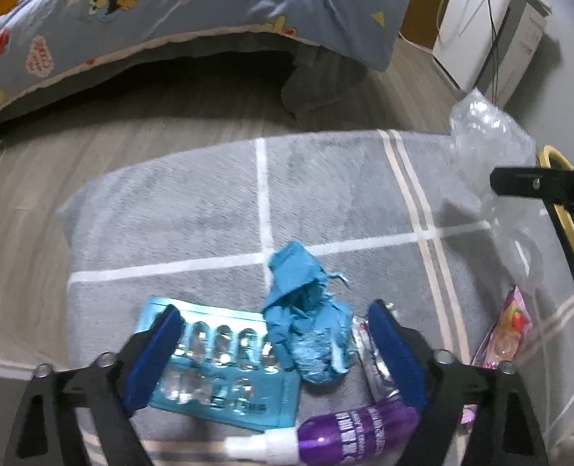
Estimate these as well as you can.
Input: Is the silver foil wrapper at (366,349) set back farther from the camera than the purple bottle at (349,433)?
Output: Yes
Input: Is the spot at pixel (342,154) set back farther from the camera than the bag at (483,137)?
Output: Yes
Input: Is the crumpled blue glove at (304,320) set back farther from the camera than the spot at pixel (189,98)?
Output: No
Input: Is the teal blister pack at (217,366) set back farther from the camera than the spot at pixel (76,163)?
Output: No
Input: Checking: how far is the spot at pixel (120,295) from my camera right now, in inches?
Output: I'd estimate 5.5 inches.
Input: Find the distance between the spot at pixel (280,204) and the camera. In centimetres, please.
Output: Around 18.2 centimetres.
